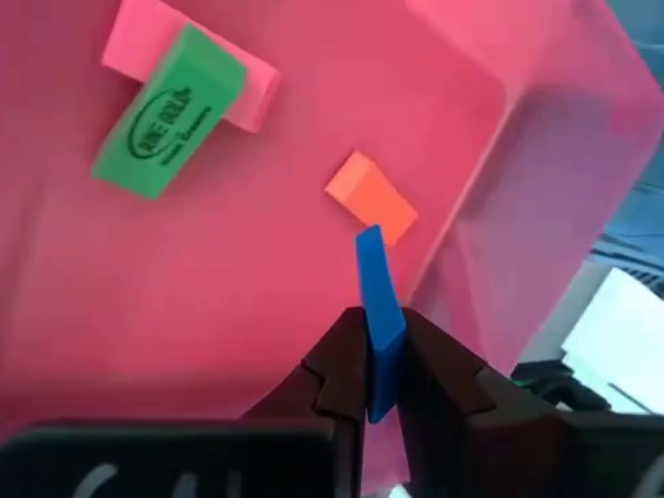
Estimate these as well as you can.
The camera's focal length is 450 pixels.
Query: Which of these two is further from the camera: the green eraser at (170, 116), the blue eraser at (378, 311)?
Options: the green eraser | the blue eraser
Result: the green eraser
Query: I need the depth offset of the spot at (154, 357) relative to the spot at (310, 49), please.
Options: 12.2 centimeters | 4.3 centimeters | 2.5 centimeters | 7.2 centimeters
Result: 2.5 centimeters
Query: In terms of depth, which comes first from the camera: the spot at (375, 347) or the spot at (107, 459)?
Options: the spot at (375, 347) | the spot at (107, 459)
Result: the spot at (107, 459)
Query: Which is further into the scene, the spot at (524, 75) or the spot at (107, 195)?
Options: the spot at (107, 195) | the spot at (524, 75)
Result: the spot at (524, 75)
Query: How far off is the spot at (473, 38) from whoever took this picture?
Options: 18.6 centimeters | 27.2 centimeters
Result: 18.6 centimeters
